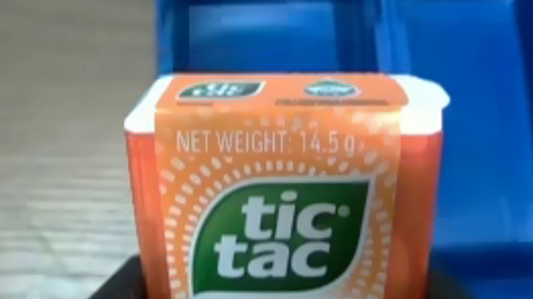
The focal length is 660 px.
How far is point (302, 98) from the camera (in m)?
0.071
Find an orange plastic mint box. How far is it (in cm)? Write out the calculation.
Pixel: (283, 163)
Endpoints: (141, 247), (428, 247)
Apparent size = 428 − 141 = 287 px
Physical size ≈ 3.2 cm
Depth = focal length × physical size ÷ apparent size = 660 × 3.2 ÷ 287 = 7.4 cm
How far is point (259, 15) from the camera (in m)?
0.356
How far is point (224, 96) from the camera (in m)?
0.072
